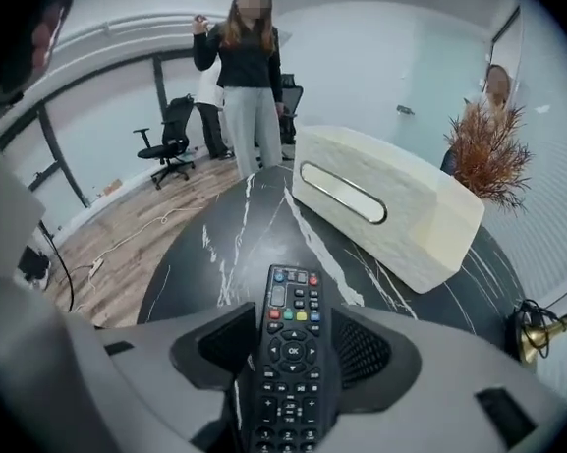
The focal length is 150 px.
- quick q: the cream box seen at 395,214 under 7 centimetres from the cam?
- nope
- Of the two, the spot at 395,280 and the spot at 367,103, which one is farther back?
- the spot at 367,103
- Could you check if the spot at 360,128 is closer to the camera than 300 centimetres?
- yep
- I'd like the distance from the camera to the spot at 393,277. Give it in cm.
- approx. 15 centimetres
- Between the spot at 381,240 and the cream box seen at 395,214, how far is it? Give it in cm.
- approx. 4 centimetres
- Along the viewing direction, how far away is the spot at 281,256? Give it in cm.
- approx. 17 centimetres
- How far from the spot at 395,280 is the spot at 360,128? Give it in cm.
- approx. 242 centimetres
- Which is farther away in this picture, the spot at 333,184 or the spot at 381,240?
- the spot at 333,184
